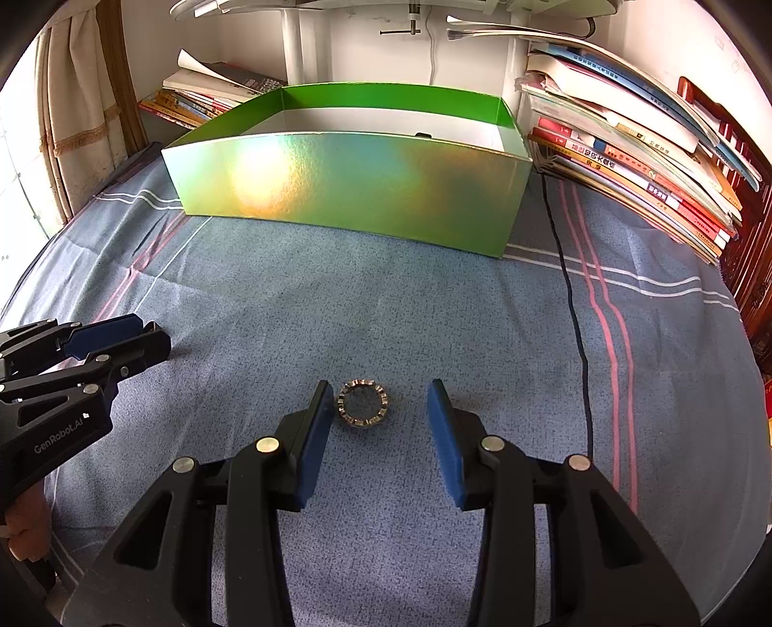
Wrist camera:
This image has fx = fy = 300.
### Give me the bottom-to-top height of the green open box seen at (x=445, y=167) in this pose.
Roughly 7.2 centimeters

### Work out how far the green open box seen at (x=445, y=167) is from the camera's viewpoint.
Roughly 14.2 centimeters

